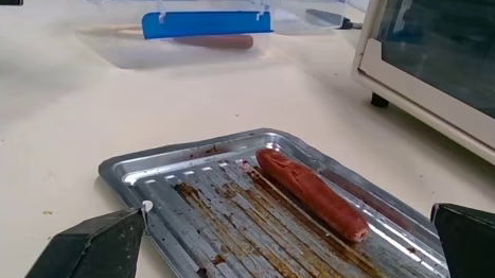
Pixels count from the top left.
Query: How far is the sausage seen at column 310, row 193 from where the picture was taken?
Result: It's 10.0 in away.
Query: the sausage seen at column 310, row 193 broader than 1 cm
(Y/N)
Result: Y.
